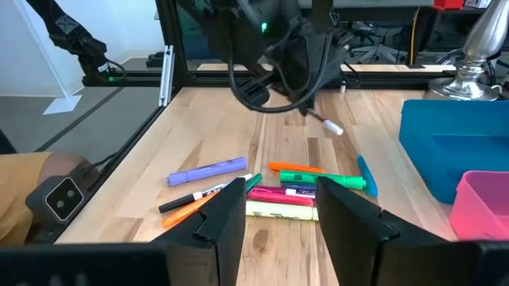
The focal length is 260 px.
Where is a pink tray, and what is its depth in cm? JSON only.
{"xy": [479, 214], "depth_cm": 26.1}
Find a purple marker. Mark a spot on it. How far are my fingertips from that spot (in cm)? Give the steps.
Where the fingertips would meet: pixel (284, 186), depth ≈ 10.9 cm
Purple marker: pixel (232, 165), depth ≈ 40.0 cm
Forward = object depth − fingertip depth = 40.0 − 10.9 = 29.1 cm
Right of the fingertips ≈ -5.3 cm
Down from the fingertips ≈ 1.7 cm
Total distance = √(forward² + right² + down²) = √(29.1² + (-5.3)² + 1.7²) = 29.6 cm
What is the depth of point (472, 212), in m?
0.271
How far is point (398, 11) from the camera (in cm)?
90.5
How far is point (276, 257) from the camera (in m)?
0.287
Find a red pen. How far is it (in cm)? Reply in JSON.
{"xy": [260, 195], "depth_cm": 35.3}
